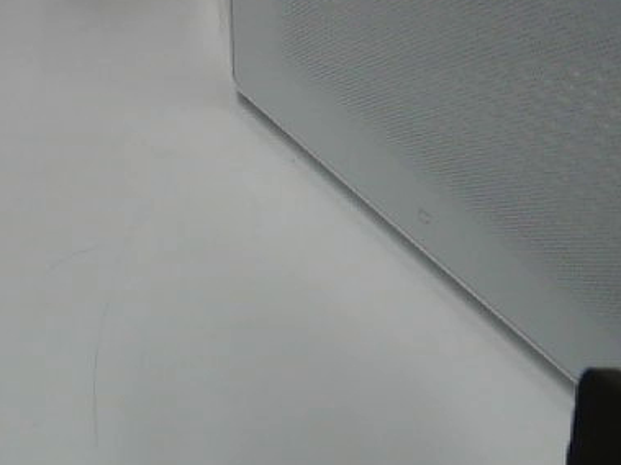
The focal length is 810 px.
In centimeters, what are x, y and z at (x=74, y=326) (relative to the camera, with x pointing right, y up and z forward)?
(-12.8, -5.1, 43.0)

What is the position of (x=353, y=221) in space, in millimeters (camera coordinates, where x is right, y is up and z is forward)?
(25, 6, 487)

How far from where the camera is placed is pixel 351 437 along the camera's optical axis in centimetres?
39.4

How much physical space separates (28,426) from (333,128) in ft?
0.769

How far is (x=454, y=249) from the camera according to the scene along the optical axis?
1.429ft

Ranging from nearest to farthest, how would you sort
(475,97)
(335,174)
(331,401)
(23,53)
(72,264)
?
(475,97)
(331,401)
(72,264)
(335,174)
(23,53)

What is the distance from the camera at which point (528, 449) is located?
1.292ft

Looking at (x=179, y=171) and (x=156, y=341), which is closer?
(x=156, y=341)

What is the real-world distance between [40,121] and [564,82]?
0.353m

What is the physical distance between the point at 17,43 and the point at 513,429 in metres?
0.441

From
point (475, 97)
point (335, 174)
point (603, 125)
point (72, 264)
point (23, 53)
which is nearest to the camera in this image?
point (603, 125)

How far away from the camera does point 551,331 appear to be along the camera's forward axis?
403mm

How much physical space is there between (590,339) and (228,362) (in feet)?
0.576

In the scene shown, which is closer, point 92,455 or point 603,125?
point 603,125

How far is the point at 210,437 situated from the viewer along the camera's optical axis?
39.1 centimetres

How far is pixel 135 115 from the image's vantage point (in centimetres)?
54.5

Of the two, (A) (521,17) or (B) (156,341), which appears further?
(B) (156,341)

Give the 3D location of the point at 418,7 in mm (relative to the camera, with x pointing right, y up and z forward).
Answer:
(48, 101, 372)

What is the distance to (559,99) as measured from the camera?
33.1 centimetres

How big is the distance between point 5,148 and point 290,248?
0.672 feet

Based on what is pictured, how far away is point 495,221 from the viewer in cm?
39.6

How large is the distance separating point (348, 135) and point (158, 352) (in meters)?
0.163

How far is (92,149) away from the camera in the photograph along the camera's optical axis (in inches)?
20.58
